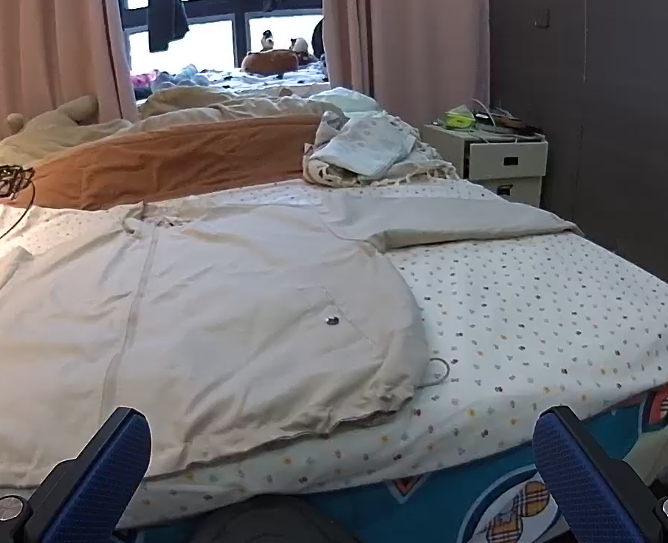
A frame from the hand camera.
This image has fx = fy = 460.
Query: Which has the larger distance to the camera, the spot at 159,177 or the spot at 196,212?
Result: spot at 159,177
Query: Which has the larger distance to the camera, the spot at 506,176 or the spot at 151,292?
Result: spot at 506,176
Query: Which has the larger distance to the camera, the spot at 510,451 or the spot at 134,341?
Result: spot at 134,341
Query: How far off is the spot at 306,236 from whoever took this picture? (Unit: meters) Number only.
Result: 0.777
